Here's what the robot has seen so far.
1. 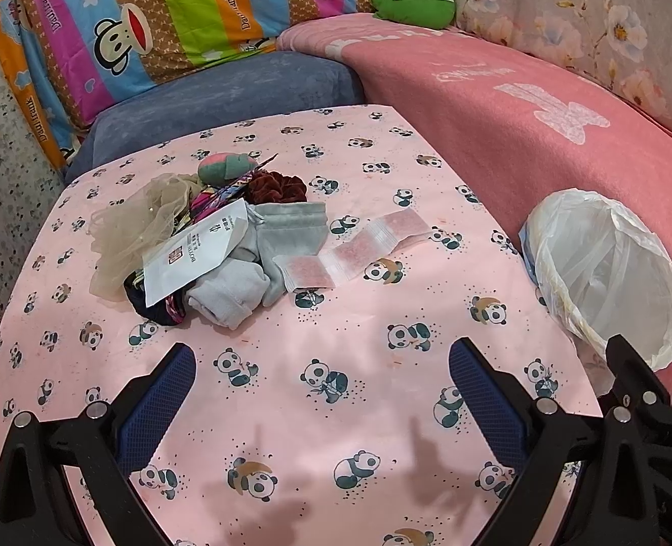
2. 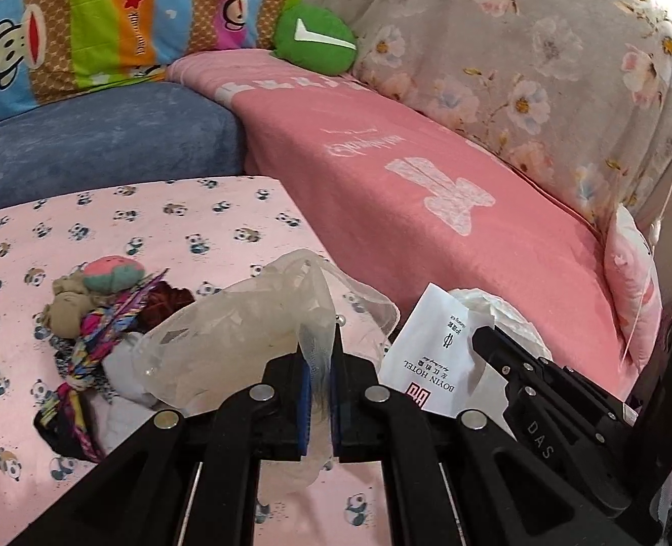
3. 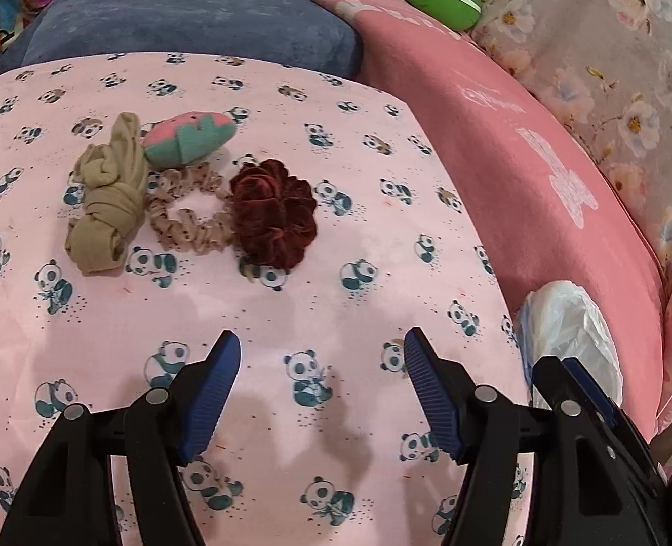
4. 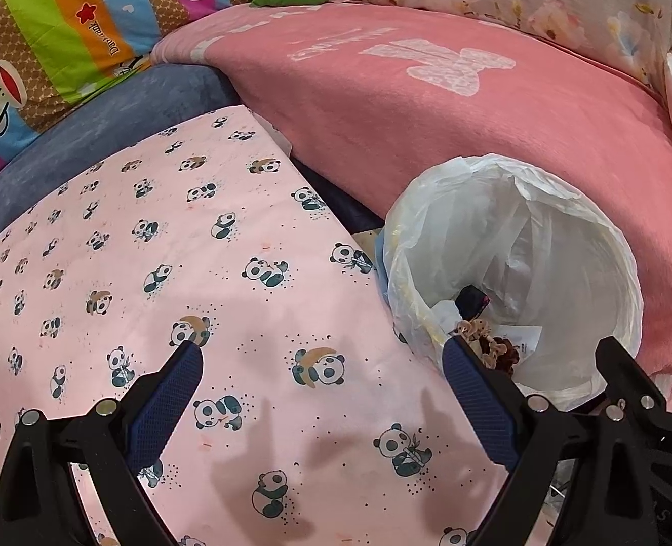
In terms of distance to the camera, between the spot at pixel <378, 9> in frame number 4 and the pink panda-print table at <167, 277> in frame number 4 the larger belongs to the spot at pixel <378, 9> in frame number 4.
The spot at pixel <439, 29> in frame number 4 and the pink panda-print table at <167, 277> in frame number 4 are 0.76 m apart.
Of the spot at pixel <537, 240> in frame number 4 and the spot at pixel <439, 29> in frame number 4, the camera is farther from the spot at pixel <439, 29> in frame number 4.
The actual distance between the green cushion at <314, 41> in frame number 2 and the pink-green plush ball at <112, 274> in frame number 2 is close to 1.17 m.
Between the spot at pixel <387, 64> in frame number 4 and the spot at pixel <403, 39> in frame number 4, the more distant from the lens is the spot at pixel <403, 39> in frame number 4.
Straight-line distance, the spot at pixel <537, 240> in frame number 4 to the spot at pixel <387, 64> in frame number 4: 0.32 m.
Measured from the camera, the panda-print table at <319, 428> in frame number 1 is 0.20 m away.
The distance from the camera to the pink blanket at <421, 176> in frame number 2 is 0.62 m.
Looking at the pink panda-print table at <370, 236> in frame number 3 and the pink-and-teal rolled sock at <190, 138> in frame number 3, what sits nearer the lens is the pink-and-teal rolled sock.
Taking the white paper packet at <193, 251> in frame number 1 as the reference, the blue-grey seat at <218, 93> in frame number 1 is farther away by 0.40 m.
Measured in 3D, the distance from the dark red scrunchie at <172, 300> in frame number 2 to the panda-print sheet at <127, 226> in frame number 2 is 0.16 m.
